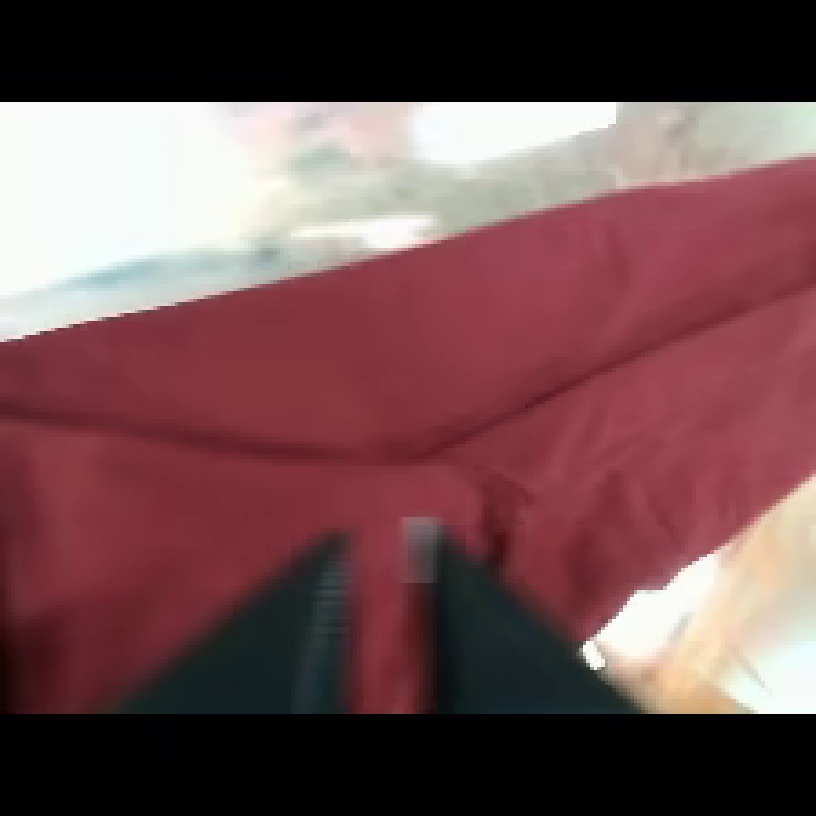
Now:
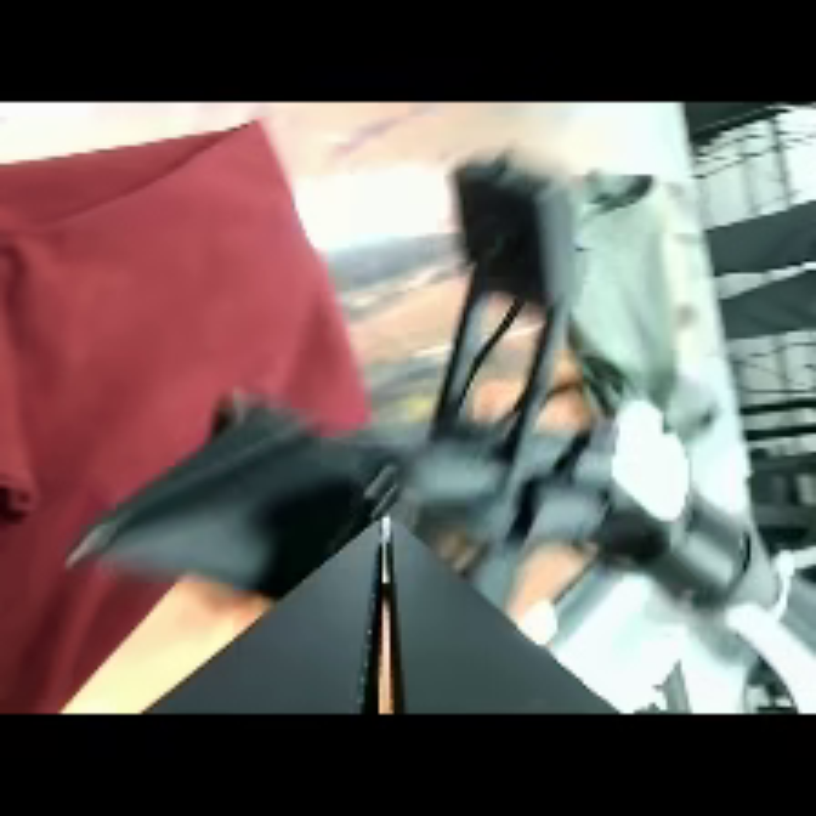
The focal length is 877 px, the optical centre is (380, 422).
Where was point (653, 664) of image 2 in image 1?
out of view
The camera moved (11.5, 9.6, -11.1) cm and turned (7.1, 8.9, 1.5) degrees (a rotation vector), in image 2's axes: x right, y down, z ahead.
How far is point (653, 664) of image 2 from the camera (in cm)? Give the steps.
In image 1: out of view, so can't triangulate
Depth by eye ≈ 91.3 cm
